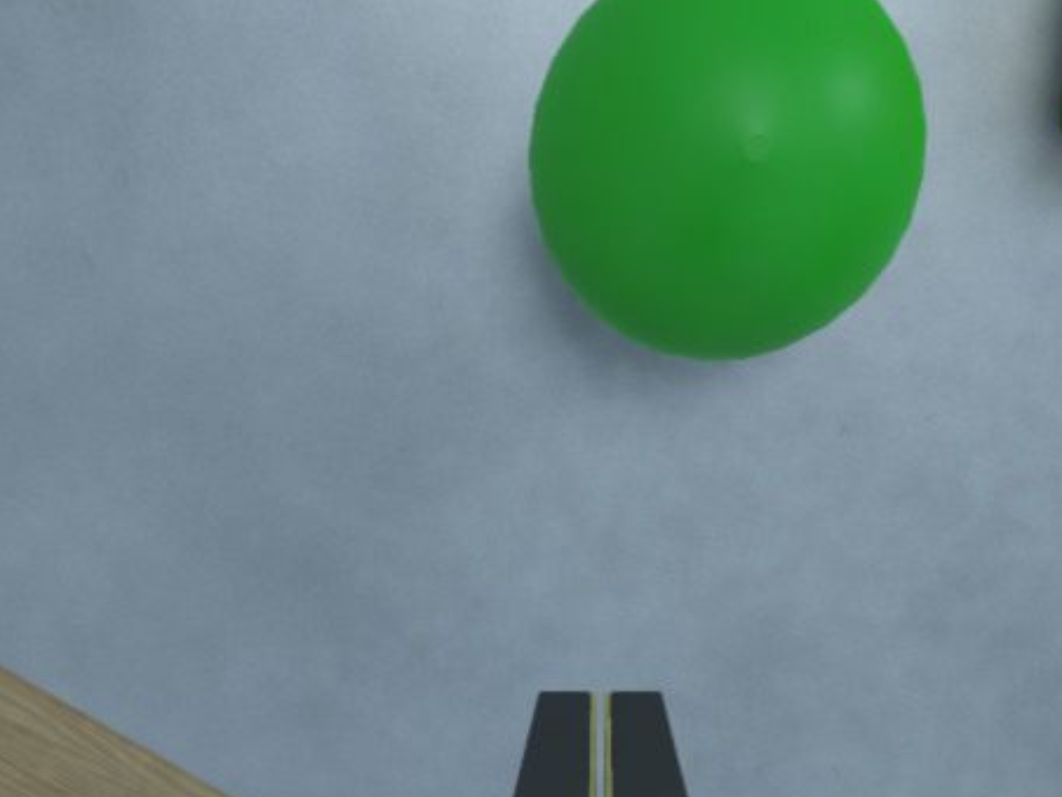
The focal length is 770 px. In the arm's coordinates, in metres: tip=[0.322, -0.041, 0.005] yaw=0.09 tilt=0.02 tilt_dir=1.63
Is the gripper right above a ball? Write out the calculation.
Ball: pixel (727, 149)
Going straight down, the gripper lands at: (599, 537)
Gap right in the image ~ 0.014 m
Gap up in the image ~ 0.070 m
Image right, in the arm's axes = (cos(yaw), sin(yaw)) = (cos(0.09), sin(0.09)) = (0.996, 0.090)
Image up, in the arm's axes = (-sin(yaw), cos(yaw)) = (-0.090, 0.996)
Move = gap right * image right + gap up * image up = 0.014 * (0.996, 0.090) + 0.070 * (-0.090, 0.996) = (0.008, 0.071) m
New position = tip + move = (0.322, -0.041) + (0.008, 0.071) = (0.330, 0.030) m
Length of the move = sqrt(0.008**2 + 0.071**2) = 0.071 m
Lined up (within 0.02 m)? 0.071 >= 0.02, so no
